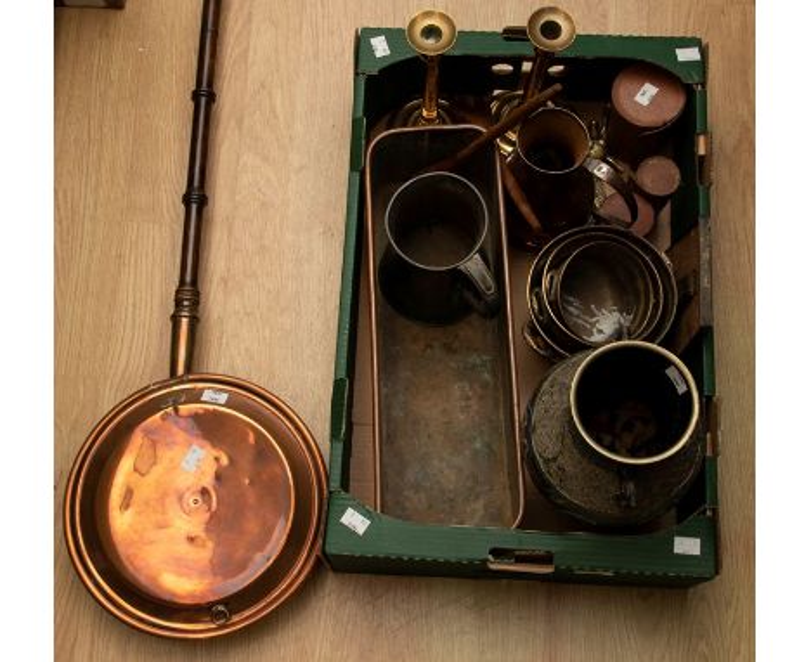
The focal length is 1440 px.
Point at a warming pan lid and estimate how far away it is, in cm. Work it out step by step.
Location: (196, 506)
Endpoints: (103, 603), (290, 409)
Size in the image = sqrt((290 - 103)^2 + (603 - 409)^2) = 269 px
Physical size ≈ 29.4 cm
Depth = focal length * physical size / size in the image = 1440 * 29.4 / 269 = 157.4 cm
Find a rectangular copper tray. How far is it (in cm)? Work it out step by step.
Location: (442, 364)
Endpoints: (421, 129), (456, 524)
Size in the image = sqrt((456 - 421)^2 + (524 - 129)^2) = 397 px
Physical size ≈ 43.9 cm
Depth = focal length * physical size / size in the image = 1440 * 43.9 / 397 = 159.2 cm
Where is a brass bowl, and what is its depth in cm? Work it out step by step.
Location: (560, 255)
Endpoints: (527, 293), (674, 279)
Size in the image = sqrt((674 - 527)^2 + (293 - 279)^2) = 148 px
Physical size ≈ 16.1 cm
Depth = focal length * physical size / size in the image = 1440 * 16.1 / 148 = 156.6 cm
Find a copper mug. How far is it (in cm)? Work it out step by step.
Location: (437, 250)
Endpoints: (432, 172), (442, 323)
Size in the image = sqrt((442 - 432)^2 + (323 - 172)^2) = 151 px
Physical size ≈ 16.6 cm
Depth = focal length * physical size / size in the image = 1440 * 16.6 / 151 = 158.3 cm
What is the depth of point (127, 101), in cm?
173.3
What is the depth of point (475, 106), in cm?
168.1
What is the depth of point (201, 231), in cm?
167.8
